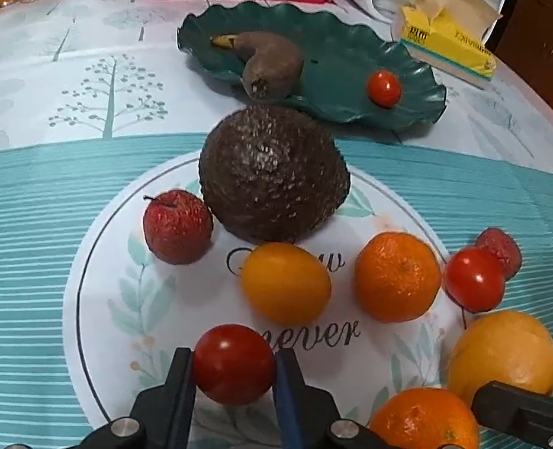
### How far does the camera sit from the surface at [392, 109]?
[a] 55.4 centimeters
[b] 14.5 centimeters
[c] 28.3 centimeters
[c]

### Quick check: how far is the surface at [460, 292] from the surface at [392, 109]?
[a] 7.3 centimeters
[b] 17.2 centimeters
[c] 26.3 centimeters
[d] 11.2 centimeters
[b]

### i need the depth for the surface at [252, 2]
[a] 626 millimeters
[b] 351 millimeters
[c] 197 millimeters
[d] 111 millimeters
[b]

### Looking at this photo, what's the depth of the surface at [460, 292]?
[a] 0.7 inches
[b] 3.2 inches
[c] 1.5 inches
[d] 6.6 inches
[d]

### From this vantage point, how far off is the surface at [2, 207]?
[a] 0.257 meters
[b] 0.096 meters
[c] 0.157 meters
[c]

